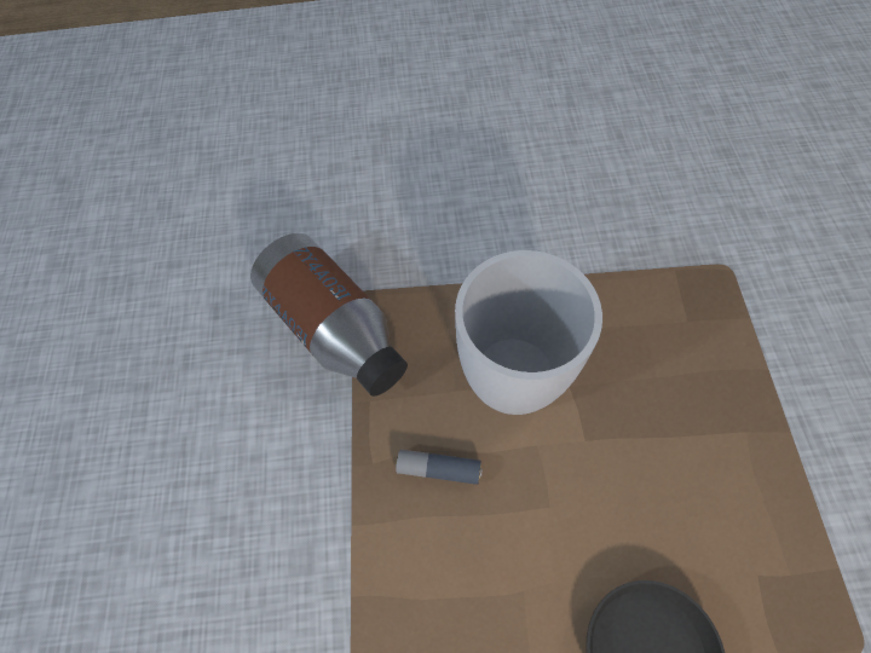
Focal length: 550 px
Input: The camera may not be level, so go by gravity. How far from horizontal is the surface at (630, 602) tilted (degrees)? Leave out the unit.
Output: 0
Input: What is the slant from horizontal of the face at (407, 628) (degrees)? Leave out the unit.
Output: 0
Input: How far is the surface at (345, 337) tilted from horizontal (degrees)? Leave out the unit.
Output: 33
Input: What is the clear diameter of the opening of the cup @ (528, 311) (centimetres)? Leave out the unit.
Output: 6.7
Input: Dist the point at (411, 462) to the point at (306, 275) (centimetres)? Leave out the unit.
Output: 13.2
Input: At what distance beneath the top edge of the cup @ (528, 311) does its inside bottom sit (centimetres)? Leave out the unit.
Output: 8.6
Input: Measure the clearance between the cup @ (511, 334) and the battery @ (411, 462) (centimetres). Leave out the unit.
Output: 3.2
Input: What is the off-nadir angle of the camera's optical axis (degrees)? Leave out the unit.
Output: 26
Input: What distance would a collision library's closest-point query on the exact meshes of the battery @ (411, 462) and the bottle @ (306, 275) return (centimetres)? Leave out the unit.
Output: 3.6
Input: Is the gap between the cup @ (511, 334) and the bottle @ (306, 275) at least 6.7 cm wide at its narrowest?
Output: No.
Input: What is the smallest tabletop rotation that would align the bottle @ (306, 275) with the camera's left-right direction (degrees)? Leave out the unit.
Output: 49
